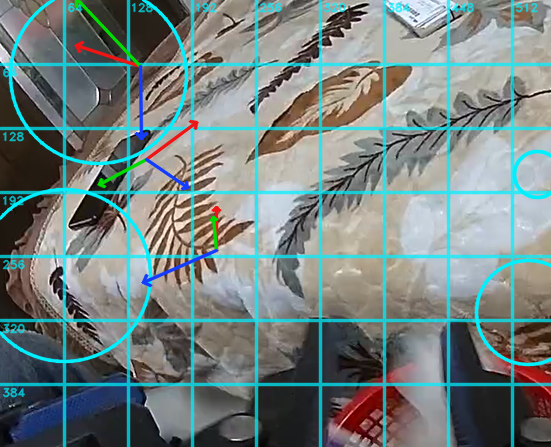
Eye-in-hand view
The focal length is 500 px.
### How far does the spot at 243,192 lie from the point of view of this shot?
approx. 43.2 cm

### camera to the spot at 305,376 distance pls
approx. 10.7 cm

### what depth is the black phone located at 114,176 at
approx. 65.3 cm

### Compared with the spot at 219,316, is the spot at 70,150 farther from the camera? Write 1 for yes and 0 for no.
1

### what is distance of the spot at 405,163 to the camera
approx. 33.1 cm

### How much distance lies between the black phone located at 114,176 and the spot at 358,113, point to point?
approx. 37.9 cm

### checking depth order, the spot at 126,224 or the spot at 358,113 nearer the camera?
the spot at 358,113

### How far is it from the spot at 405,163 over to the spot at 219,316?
approx. 21.8 cm

